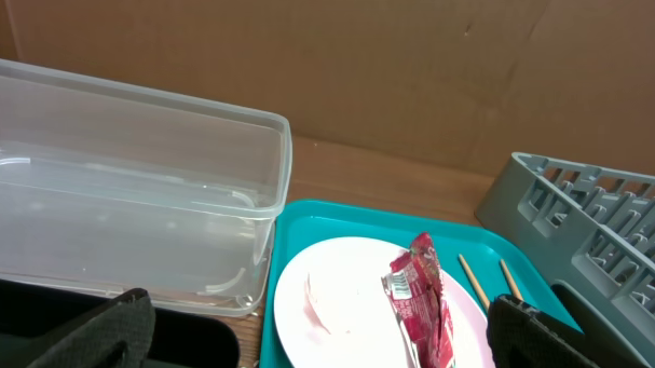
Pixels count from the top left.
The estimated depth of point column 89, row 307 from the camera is 0.210 meters.
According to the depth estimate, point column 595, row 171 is 0.523 meters from the camera.
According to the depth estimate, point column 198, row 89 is 0.580 meters from the camera.
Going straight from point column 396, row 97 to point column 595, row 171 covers 0.317 meters.
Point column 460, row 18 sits 0.526 meters from the camera.
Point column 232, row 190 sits 0.409 meters from the camera.
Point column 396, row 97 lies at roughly 0.587 meters from the camera.
